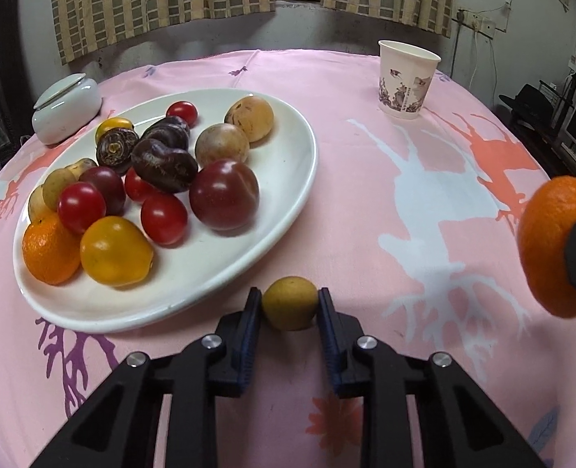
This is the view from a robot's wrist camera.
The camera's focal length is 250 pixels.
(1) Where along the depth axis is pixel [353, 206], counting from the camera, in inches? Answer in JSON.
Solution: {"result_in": 6.6}
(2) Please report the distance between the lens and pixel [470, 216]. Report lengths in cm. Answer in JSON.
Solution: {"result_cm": 15.7}
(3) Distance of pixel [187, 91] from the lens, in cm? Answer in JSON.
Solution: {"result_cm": 23.1}
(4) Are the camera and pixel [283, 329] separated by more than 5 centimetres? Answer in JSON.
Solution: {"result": true}
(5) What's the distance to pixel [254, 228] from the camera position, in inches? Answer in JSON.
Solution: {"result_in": 5.7}
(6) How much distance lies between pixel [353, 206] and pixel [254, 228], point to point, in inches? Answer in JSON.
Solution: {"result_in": 2.7}
